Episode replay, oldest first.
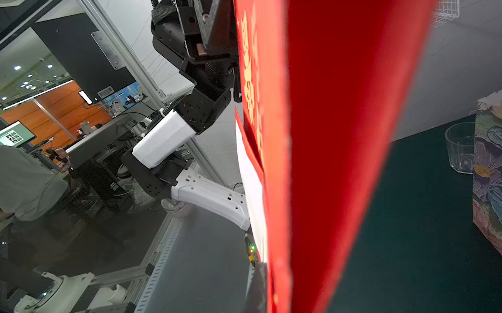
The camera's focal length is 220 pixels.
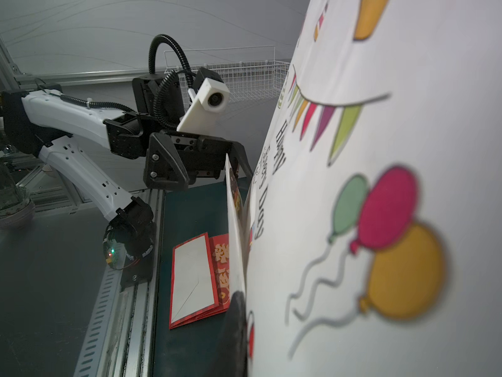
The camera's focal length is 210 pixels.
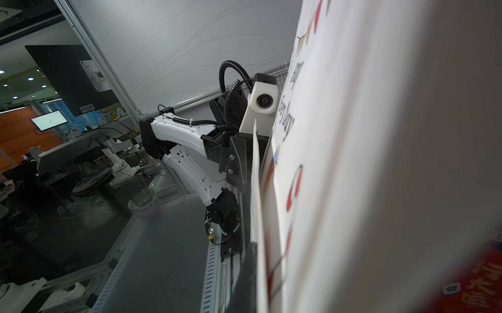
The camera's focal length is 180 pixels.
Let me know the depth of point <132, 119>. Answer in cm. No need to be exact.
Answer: About 74 cm.
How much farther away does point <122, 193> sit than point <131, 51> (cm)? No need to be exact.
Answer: About 14 cm.
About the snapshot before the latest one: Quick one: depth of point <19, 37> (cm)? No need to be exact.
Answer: About 52 cm.
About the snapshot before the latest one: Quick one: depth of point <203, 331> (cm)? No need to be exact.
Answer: About 44 cm.
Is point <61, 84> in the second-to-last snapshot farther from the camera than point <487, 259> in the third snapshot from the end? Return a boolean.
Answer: True
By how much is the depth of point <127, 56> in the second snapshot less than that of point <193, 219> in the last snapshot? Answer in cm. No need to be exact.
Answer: 12 cm.
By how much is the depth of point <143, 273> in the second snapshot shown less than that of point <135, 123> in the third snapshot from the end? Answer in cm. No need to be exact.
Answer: 39 cm.
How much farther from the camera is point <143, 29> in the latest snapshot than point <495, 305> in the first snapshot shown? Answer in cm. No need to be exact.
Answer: 30 cm.
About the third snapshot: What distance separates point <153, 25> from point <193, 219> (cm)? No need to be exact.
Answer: About 69 cm.
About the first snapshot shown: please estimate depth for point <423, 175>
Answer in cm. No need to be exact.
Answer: About 54 cm.
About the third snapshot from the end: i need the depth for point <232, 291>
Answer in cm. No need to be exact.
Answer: About 56 cm.
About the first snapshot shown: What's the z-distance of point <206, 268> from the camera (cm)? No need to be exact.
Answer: About 65 cm.
